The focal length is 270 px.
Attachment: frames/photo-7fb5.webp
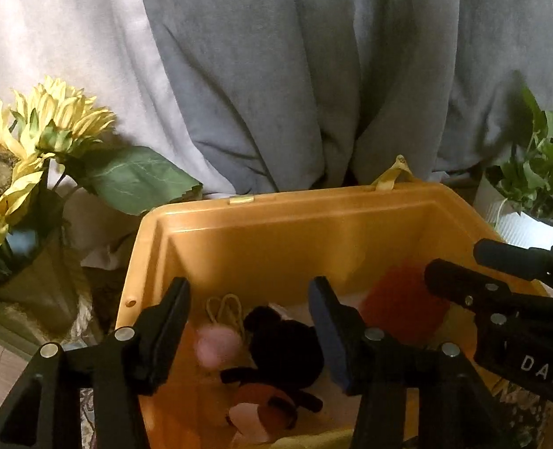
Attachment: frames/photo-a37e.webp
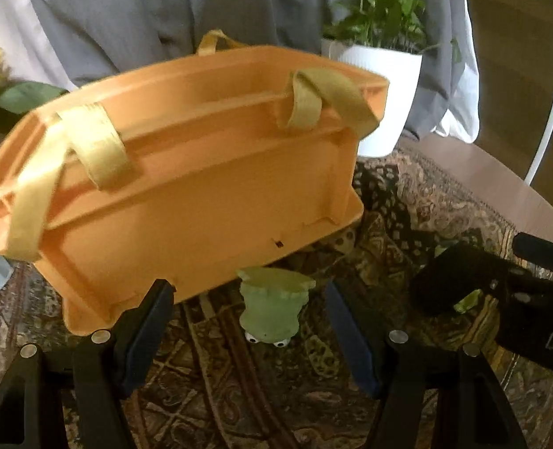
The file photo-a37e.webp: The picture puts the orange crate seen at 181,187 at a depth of 0.143 metres.
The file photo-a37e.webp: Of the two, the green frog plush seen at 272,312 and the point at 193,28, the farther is the point at 193,28.
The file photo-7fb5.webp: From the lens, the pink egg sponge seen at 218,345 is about 0.200 metres away.
